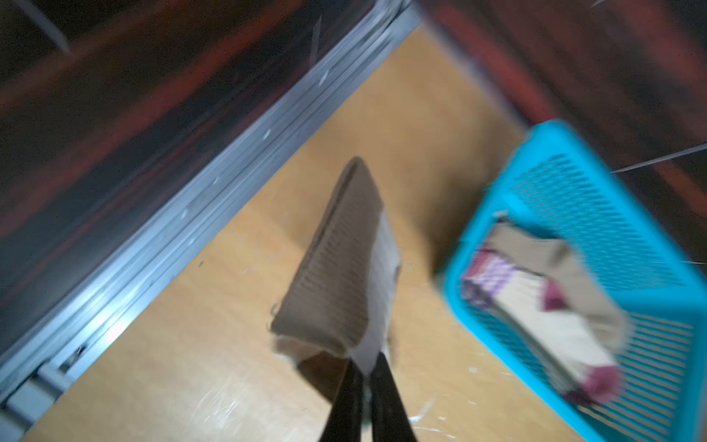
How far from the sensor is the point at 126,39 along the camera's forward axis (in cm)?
15.8

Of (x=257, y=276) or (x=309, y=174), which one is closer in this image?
(x=257, y=276)

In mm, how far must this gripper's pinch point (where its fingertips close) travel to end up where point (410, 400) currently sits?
277

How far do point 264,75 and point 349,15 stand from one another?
0.175 m

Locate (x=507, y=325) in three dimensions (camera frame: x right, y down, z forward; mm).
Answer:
(206, 135, 343)

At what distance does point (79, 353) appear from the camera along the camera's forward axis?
0.793ft

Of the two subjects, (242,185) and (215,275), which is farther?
(242,185)

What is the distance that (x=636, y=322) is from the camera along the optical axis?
37.7cm

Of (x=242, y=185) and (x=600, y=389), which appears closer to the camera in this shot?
(x=242, y=185)

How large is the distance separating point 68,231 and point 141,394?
6.28 inches

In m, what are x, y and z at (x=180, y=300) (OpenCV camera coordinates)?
(-0.191, 0.079, 0.265)

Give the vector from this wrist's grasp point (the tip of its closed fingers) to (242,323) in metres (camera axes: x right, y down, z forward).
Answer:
(-0.130, 0.056, 0.181)

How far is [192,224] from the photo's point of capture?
0.931ft

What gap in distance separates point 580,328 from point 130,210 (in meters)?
0.577

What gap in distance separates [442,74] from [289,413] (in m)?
0.503

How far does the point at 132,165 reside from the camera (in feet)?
0.730

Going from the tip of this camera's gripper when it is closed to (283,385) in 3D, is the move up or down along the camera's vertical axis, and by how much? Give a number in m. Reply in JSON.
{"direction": "down", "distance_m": 0.122}

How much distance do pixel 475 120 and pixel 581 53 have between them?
0.143 m

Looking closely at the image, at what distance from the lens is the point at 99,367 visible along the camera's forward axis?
9.45 inches

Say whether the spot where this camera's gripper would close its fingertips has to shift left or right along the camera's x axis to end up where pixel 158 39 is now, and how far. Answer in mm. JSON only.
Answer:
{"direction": "left", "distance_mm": 141}

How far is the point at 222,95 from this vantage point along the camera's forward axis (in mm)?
262

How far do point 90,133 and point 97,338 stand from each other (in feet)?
0.642

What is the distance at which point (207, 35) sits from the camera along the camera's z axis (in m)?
0.204

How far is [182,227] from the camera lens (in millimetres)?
281

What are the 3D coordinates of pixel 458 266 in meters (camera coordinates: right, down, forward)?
(0.098, 0.041, 0.243)
